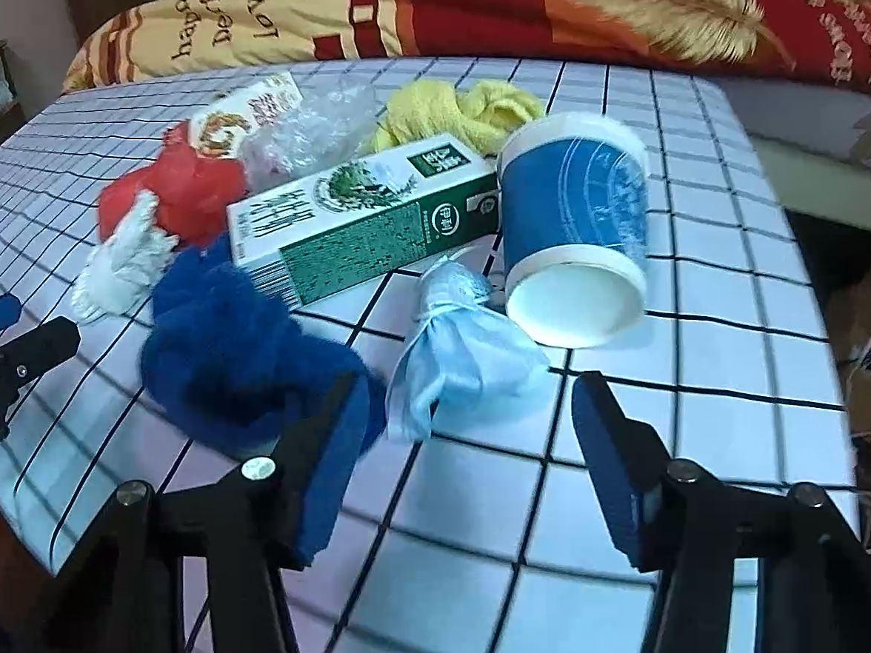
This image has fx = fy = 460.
> Would the tipped blue paper cup at 575,227 be on the right or left hand side of a person facing the camera head-on?
a. right
b. left
b
> Discarding the one that sits lower in the picture, which of the tipped blue paper cup at 575,227 or the knotted pale blue face mask at 456,360 is kept?
a. the knotted pale blue face mask
b. the tipped blue paper cup
b
